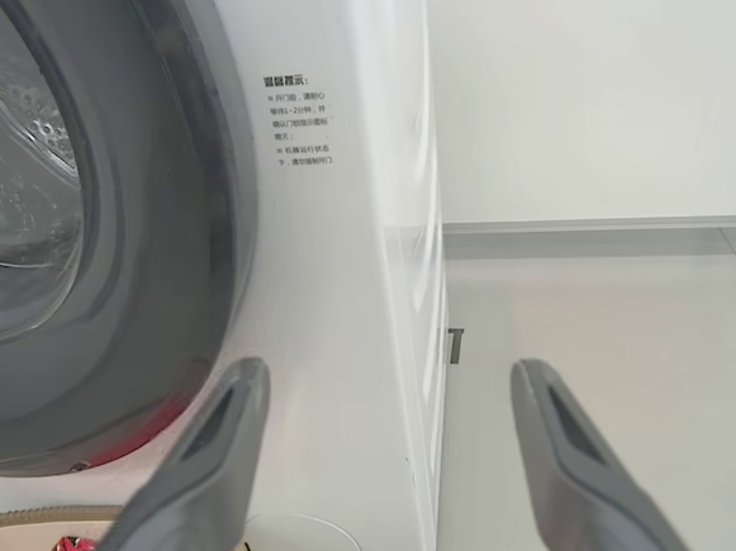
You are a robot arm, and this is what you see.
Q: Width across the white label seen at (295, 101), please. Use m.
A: 0.032 metres
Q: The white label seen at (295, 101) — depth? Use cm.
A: 30.7 centimetres
